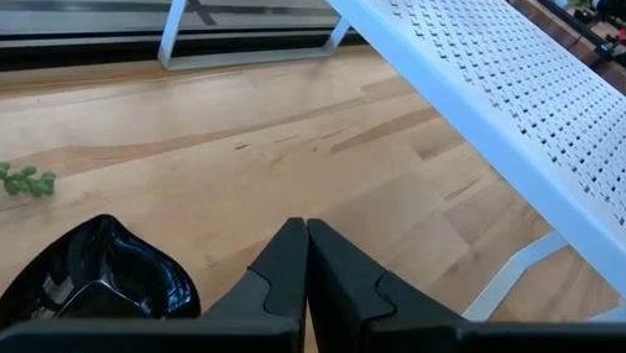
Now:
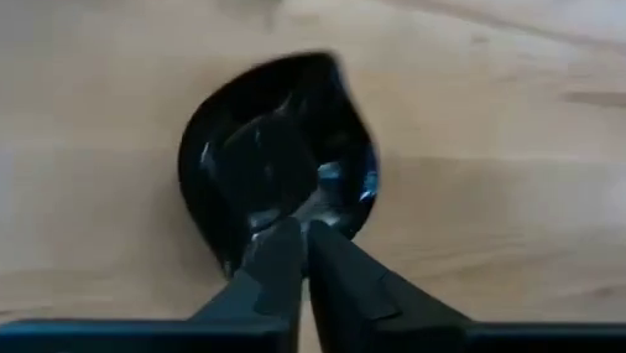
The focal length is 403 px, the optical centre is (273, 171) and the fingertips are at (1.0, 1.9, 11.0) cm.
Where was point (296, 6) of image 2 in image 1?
[66, 194]
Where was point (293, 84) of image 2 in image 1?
[80, 252]
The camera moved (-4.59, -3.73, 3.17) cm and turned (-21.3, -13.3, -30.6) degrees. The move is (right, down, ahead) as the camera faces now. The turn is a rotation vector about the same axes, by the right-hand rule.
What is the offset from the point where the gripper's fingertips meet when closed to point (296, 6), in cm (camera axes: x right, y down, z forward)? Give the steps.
Same point in image 1: (66, 194)
Lens distortion: small
Corrected for the turn = (66, 194) rotated by (21.3, 13.3, 30.6) degrees = (214, -37)
Disparity in x = 214 - 296 = -82 px
Pixels from centre = 214 - 273 = -59 px
Depth = (focal length * move right - pixels from centre * move ahead) / disparity = (403 * (-4.59) - (-59) * 3.17) / (-82) = (-1849.77 - (-187.03)) / (-82) = -1662.74 / (-82) = 20.3 cm
Right of the camera = (x - centre x) * depth / focal length = (296 - 273) * 20.3 / 403 = 1.2 cm
Down from the camera = (y - centre y) * depth / focal length = (6 - 171) * 20.3 / 403 = -8.3 cm
From the fingertips = (right, down, depth) - fingertips = (1.2, -8.3, 20.3) - (1.0, 1.9, 11.0) = (0.2, -10.2, 9.3) cm
Is that point where the fingertips would close? no
